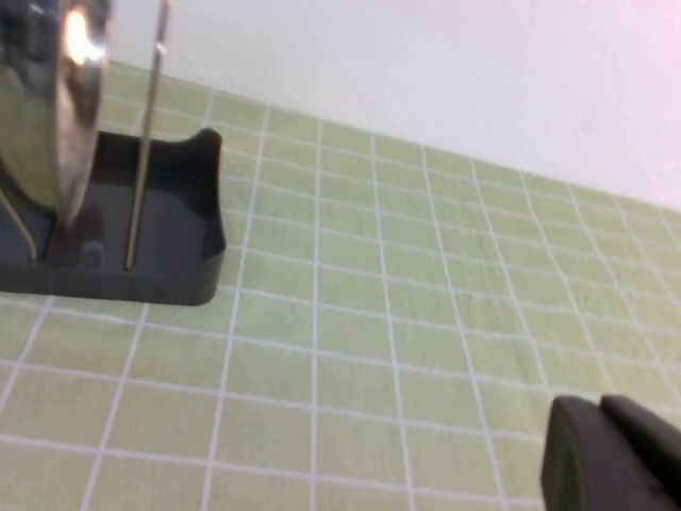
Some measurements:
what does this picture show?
a green surface with a grid of white lines, with a dark open container and a shiny metallic object at the left and part of something dark in the bottom right corner.
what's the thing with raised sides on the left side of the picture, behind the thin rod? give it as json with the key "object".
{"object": "dark open container"}
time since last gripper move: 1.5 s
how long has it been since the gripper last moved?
it's been 1.5 s since the gripper last moved.
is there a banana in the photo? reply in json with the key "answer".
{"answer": "no"}
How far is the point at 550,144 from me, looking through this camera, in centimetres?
It's about 60.1 cm away.
